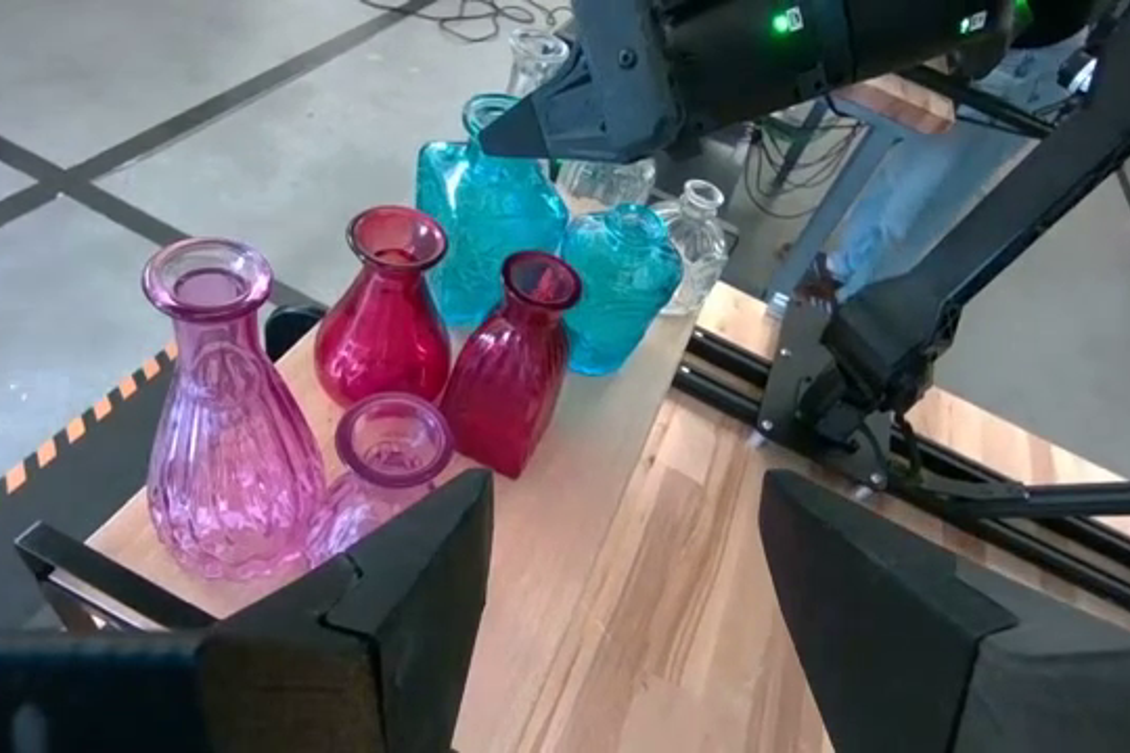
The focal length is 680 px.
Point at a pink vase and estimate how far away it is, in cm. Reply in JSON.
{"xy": [499, 404], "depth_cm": 32.1}
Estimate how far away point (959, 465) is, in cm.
64.6
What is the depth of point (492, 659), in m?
0.292
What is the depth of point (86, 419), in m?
1.339
